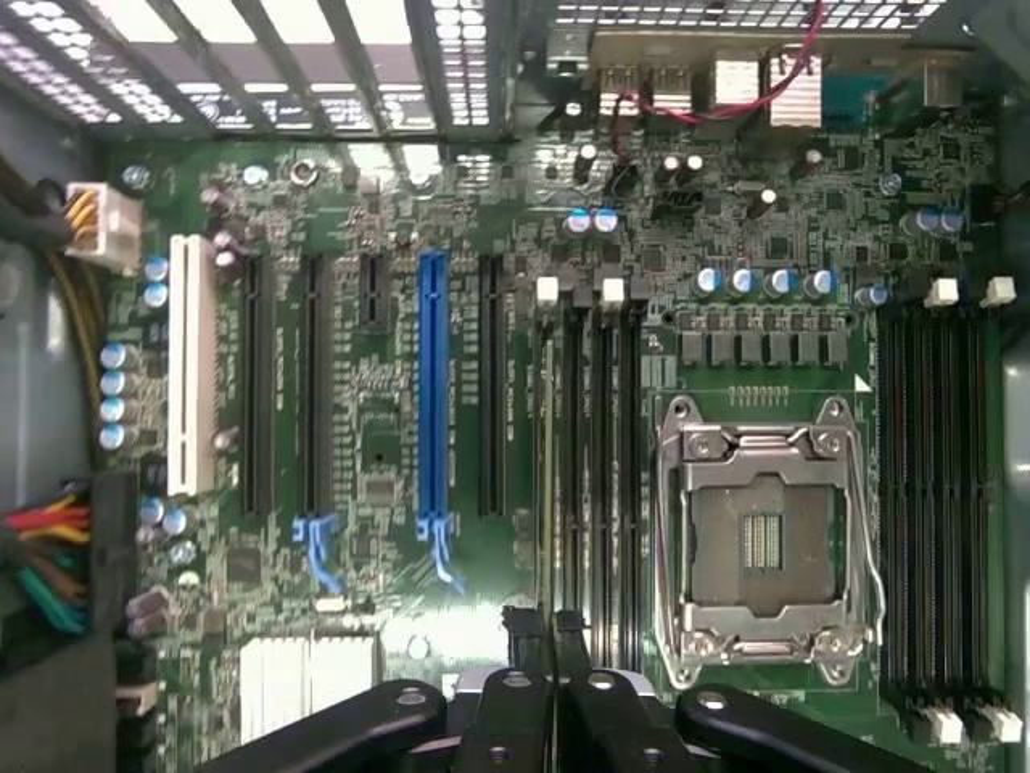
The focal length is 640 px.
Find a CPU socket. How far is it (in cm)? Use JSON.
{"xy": [763, 562], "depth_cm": 22.2}
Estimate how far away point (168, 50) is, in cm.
17.0
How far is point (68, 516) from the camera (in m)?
0.19
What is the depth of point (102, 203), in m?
0.20
